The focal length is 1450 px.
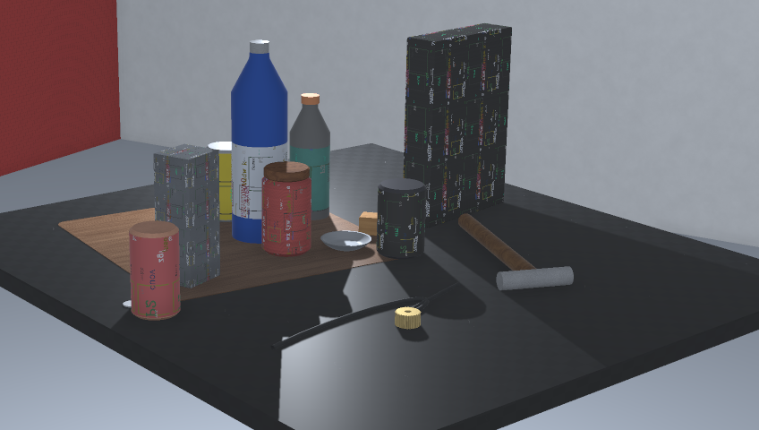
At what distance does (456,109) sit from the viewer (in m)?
2.374

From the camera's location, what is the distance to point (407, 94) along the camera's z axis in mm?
2352

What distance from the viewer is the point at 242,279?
2113mm

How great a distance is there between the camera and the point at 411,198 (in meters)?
2.191

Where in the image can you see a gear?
(407, 318)

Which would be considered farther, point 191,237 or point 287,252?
point 287,252

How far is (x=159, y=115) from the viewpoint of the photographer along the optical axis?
259.52 inches

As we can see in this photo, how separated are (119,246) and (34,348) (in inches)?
84.37

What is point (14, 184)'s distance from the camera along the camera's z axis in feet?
19.528

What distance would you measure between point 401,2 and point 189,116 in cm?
122.1

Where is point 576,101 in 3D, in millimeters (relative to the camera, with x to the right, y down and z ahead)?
(758, -435, 5584)

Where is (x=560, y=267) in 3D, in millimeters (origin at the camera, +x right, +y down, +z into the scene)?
(264, 76, 2121)

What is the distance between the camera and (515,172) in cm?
578.6

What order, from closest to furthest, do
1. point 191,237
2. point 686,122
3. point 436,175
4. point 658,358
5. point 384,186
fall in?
point 658,358, point 191,237, point 384,186, point 436,175, point 686,122

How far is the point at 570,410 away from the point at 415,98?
180.8 centimetres

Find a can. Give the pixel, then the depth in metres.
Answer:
[154,270], 1.928 metres

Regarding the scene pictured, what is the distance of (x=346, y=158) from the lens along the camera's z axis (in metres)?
2.806

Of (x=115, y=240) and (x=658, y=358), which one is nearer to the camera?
(x=658, y=358)

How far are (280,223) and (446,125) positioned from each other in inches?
13.50
